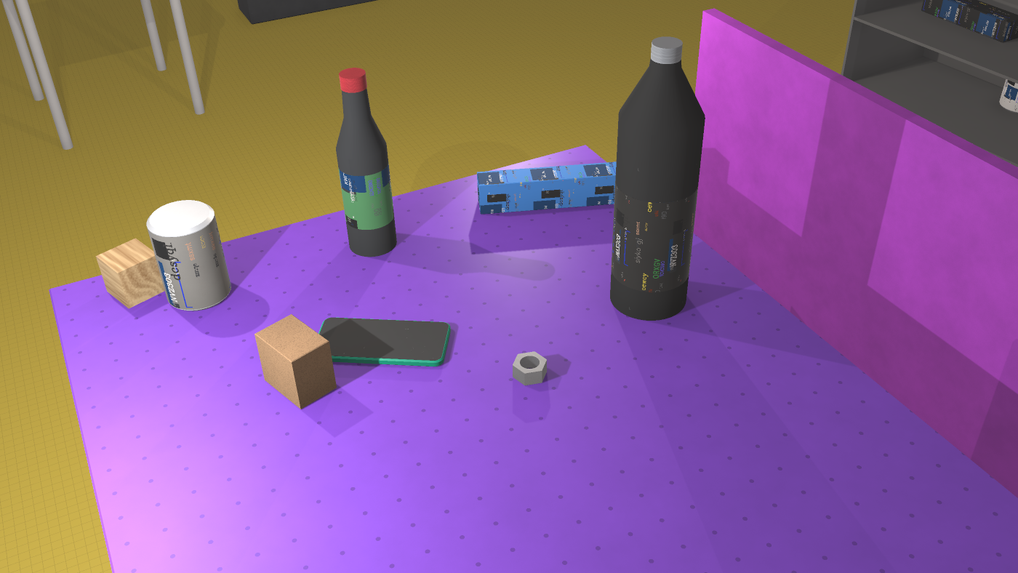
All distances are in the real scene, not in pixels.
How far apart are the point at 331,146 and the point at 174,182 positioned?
1.412ft

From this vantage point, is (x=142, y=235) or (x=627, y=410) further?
(x=142, y=235)

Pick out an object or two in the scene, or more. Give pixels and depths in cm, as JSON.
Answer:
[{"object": "bottle", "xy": [656, 188], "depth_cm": 102.0}, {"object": "phone", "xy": [386, 341], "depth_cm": 108.8}]

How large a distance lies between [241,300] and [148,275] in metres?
0.111

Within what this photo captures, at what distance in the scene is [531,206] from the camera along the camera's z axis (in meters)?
1.312

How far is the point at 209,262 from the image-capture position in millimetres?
1126

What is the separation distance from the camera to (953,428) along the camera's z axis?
4.032ft

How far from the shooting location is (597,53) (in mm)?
3241

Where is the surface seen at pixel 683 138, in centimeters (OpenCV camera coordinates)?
(17.4, -14.7, 99.0)

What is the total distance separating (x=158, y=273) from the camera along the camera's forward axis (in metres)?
1.171

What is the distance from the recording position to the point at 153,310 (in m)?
1.156

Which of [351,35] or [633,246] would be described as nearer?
[633,246]

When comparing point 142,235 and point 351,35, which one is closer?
point 142,235

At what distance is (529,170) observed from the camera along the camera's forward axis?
4.307 feet

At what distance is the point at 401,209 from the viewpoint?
1326mm

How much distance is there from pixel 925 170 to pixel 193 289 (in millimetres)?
851

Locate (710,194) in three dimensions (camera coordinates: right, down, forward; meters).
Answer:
(0.316, -0.144, 1.562)

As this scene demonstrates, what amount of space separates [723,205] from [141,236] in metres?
1.501
